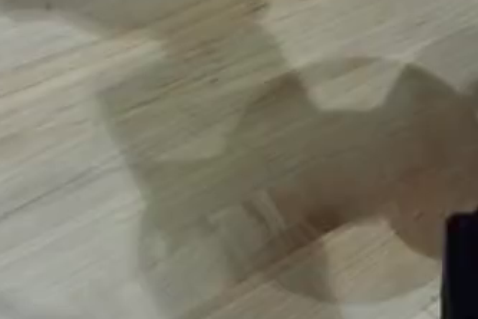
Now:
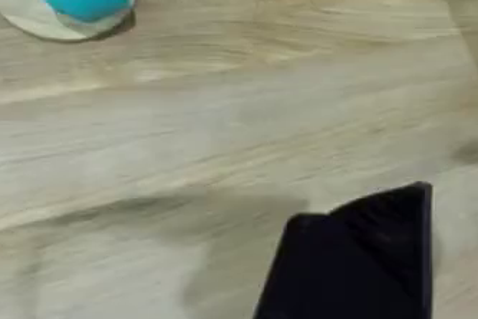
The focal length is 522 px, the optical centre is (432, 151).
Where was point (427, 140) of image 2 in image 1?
[344, 14]
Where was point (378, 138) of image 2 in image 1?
[264, 20]
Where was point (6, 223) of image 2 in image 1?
out of view
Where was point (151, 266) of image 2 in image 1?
out of view
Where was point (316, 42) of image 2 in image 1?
out of view
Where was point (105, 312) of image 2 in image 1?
out of view
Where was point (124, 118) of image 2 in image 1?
out of view
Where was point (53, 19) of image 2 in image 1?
out of view
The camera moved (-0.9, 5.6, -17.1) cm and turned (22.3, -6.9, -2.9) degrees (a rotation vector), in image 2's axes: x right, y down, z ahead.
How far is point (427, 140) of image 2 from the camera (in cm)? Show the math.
Same point in image 1: (344, 14)
Lens distortion: small
Corrected for the turn = (344, 14) rotated by (-22.3, 6.9, 2.9) degrees = (411, 219)
Disparity in y = 219 - 140 = 79 px
Pixels from centre = 219 - 151 = 68 px
Depth = (focal length · move down - pixels from centre · move ahead) / disparity = (522 · 5.6 - 68 · (-17.1)) / 79 = (2923.2 - (-1162.8)) / 79 = 4086 / 79 = 51.7 cm
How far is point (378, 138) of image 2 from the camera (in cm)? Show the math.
Same point in image 1: (264, 20)
Lens distortion: small
Corrected for the turn = (264, 20) rotated by (-22.3, 6.9, 2.9) degrees = (336, 221)
Disparity in y = 221 - 138 = 83 px
Pixels from centre = 221 - 151 = 70 px
Depth = (focal length · move down - pixels from centre · move ahead) / disparity = (522 · 5.6 - 70 · (-17.1)) / 83 = (2923.2 - (-1197)) / 83 = 4120.2 / 83 = 49.6 cm
